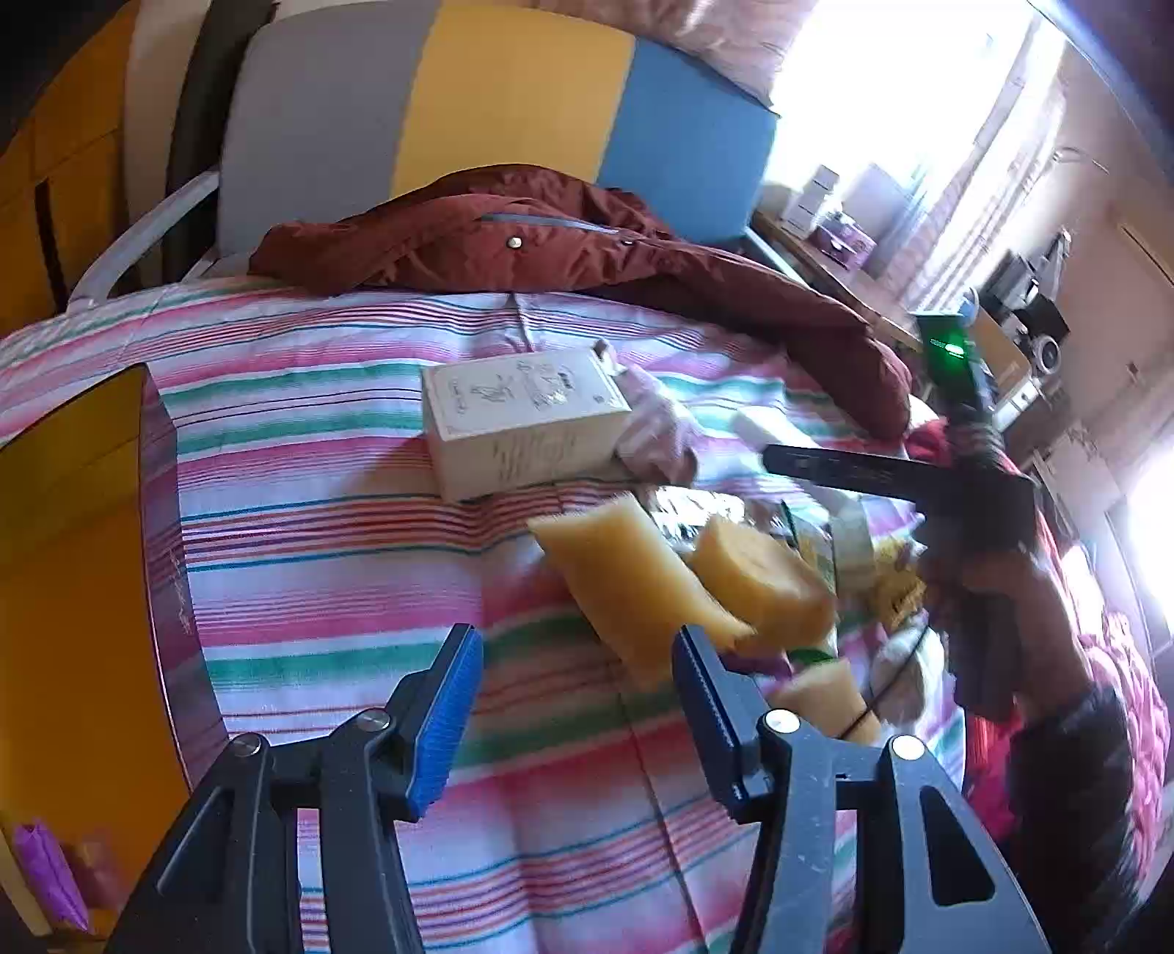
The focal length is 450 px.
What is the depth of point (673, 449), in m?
0.252
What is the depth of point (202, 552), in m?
0.166
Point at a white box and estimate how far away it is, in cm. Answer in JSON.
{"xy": [507, 422], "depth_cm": 20.1}
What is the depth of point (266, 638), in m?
0.159
